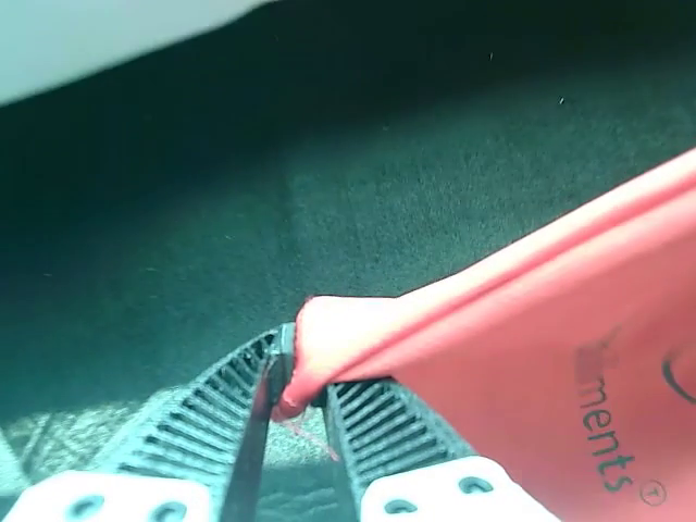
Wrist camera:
> Does point 185,200 lie beyond 16 centimeters of the camera? Answer yes or no.
yes
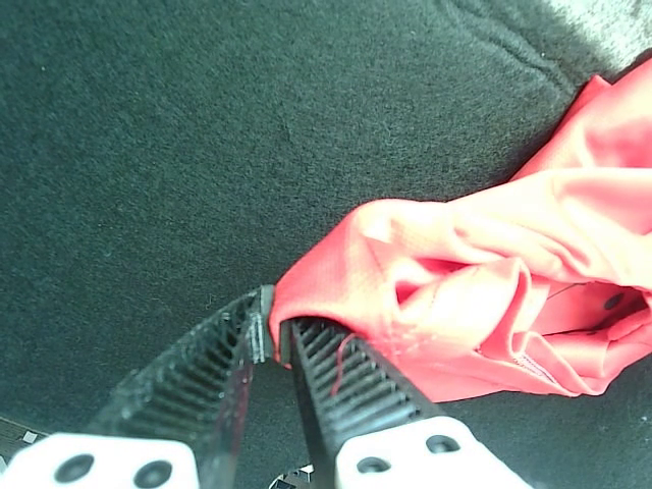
> Does point 19,259 lie beyond 30 centimeters of the camera? Answer yes or no.
no
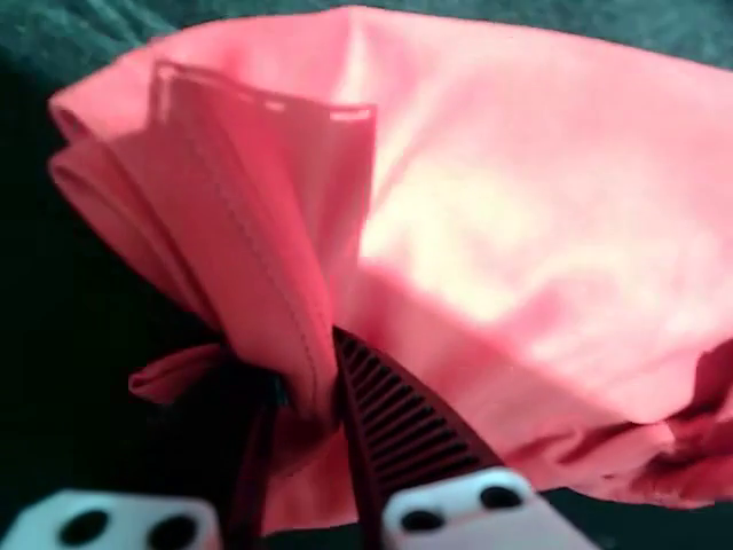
> Does point 338,181 lie beyond 7.5 centimeters of the camera? Answer yes or no.
yes
